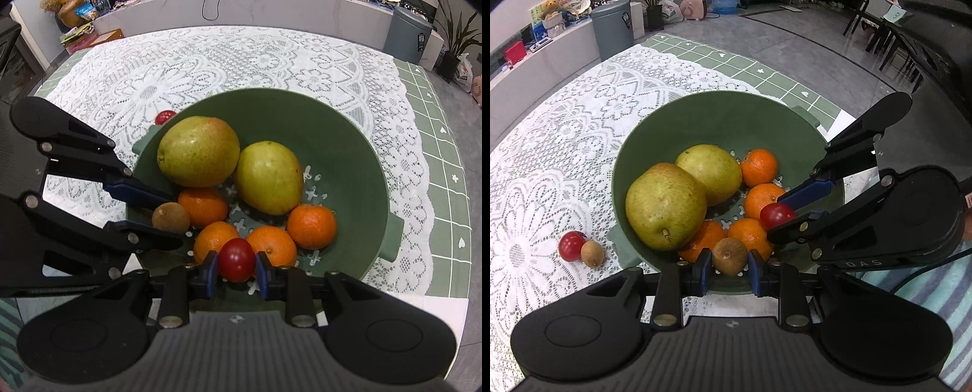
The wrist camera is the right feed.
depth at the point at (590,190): 23.8 centimeters
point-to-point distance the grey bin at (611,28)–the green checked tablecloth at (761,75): 117.4 centimeters
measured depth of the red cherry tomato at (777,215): 18.1 centimeters
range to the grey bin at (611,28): 87.0 centimeters
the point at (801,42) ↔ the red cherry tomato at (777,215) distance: 188.9 centimeters
